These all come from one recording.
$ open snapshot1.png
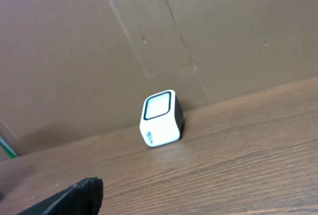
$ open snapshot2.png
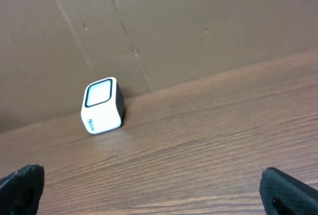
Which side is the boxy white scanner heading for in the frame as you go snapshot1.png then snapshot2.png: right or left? left
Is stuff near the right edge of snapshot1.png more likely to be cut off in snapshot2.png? no
